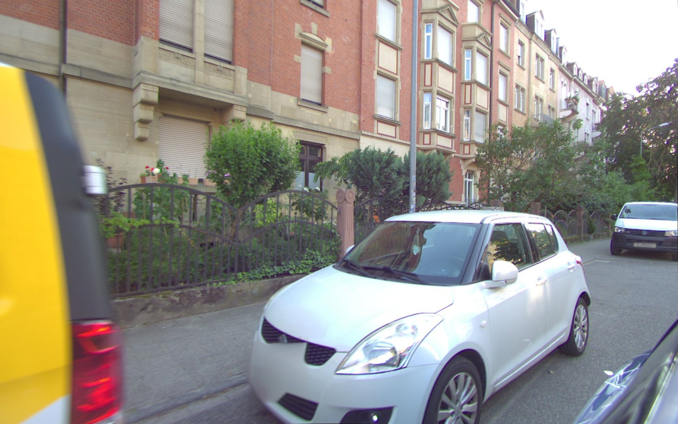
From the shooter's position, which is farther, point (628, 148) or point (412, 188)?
point (628, 148)

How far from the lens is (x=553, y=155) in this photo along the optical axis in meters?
14.2

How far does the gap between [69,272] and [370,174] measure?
5267 millimetres

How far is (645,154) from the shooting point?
111ft

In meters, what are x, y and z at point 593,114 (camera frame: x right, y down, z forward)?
(30.64, -10.60, 41.42)

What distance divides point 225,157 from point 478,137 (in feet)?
65.1

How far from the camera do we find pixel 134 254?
4294 millimetres

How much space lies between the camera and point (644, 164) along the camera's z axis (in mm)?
29600

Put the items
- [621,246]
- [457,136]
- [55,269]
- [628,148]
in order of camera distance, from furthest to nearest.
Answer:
[628,148], [457,136], [621,246], [55,269]

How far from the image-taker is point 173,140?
396 inches

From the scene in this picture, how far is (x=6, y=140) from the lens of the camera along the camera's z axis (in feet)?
25.9

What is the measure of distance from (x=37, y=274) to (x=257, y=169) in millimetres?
2763

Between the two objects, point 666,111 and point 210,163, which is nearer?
point 210,163

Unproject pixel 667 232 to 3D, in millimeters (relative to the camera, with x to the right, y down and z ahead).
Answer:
(10935, 772, 11509)

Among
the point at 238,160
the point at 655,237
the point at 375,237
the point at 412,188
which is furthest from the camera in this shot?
the point at 655,237

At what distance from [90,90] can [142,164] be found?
31.0 ft

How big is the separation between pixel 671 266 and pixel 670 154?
28158 mm

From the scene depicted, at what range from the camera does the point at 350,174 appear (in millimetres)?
7392

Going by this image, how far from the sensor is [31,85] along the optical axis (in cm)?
113

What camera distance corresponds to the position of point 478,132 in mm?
21725

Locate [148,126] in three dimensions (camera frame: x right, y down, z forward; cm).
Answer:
(-488, -206, 919)

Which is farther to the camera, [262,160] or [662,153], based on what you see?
[662,153]

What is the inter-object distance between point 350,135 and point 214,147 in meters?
10.1
